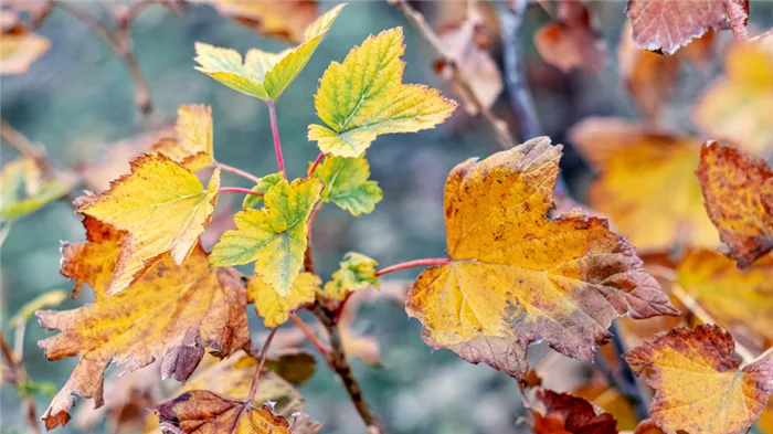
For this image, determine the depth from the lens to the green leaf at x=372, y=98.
26.8 centimetres, roughly.
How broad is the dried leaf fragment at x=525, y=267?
That'd be about 6.3 centimetres.
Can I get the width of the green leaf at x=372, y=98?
It measures about 3.2 centimetres.
